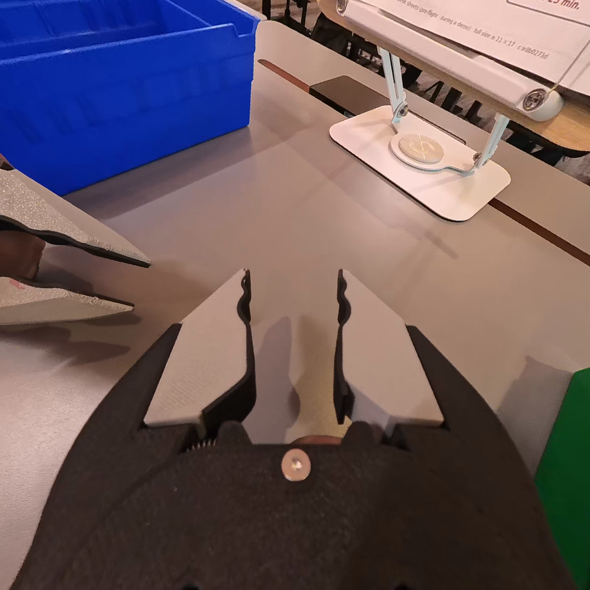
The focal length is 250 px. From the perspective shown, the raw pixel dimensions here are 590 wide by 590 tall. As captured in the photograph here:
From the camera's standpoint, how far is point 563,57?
0.16 meters

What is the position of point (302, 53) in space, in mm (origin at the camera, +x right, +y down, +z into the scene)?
(15, -472, 484)

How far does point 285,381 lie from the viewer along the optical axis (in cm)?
18.2

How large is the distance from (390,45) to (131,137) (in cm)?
26.4

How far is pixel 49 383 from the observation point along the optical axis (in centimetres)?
16.4

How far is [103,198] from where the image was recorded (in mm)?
248

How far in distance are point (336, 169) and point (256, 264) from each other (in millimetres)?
178

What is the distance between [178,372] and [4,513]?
16.3 centimetres

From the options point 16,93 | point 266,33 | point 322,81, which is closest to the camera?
point 16,93

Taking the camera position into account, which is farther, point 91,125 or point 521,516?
point 91,125

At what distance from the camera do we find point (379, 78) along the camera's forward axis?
0.47 metres

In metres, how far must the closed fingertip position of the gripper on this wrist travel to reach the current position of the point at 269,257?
0.09

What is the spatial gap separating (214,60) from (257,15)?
505 mm

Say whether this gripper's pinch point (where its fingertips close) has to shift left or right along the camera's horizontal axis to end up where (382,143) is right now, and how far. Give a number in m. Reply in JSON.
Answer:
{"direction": "right", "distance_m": 0.124}

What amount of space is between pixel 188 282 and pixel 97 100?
0.17 m

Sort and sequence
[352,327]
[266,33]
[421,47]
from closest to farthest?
1. [352,327]
2. [421,47]
3. [266,33]

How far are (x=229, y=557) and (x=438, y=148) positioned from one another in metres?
0.44

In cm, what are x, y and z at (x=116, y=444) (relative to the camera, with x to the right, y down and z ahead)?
(-4.1, 3.4, 5.6)

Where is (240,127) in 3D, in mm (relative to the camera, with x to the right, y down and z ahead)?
(-74, -225, 334)

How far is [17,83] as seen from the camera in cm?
17.1

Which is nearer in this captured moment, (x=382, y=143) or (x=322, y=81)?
(x=382, y=143)

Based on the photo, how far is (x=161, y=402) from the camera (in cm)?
6.5

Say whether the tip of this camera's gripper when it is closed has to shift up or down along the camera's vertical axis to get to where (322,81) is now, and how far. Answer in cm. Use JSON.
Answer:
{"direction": "up", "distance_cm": 36.2}

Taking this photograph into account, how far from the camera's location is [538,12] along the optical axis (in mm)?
163

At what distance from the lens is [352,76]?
46.2cm

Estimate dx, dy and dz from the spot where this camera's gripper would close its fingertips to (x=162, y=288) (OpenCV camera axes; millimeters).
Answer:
(-110, 9, 54)

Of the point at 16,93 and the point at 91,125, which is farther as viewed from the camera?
the point at 91,125
